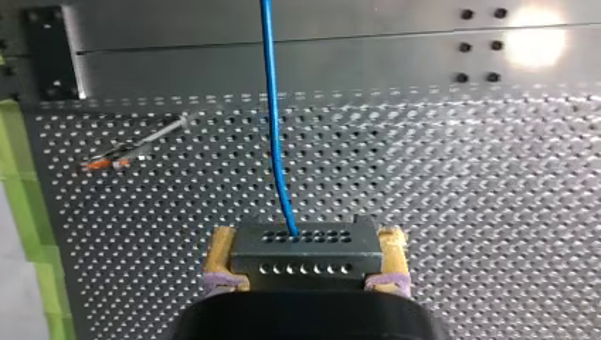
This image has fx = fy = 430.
[request] Which has the larger depth value, the spot at pixel column 496, row 135 or the spot at pixel column 486, row 315?
(A) the spot at pixel column 486, row 315 (B) the spot at pixel column 496, row 135
[reply] (A) the spot at pixel column 486, row 315
[request] At what distance from the camera does the spot at pixel column 462, row 284 appear?
(A) 0.52 meters (B) 0.29 meters
[reply] (A) 0.52 meters
[request] Find the distance between the spot at pixel column 472, row 216 and the camera.
(A) 0.84 meters (B) 1.44 meters (C) 0.49 meters
[reply] (C) 0.49 meters
[request] Please tell me the depth of the spot at pixel column 559, row 155 as seen from the camera.
(A) 0.45 meters (B) 0.85 meters
[reply] (A) 0.45 meters
[request] how far away is the spot at pixel column 563, row 106 from the camera in this shot
(A) 0.94 meters (B) 0.43 meters (C) 0.09 meters (D) 0.20 meters
[reply] (B) 0.43 meters
[request] i need the depth for the spot at pixel column 513, row 20
(A) 0.41 meters (B) 0.71 meters
[reply] (A) 0.41 meters
[request] Say how far the spot at pixel column 496, row 135 is from the spot at pixel column 513, row 20.
(A) 0.11 meters (B) 0.21 meters
[reply] (A) 0.11 meters
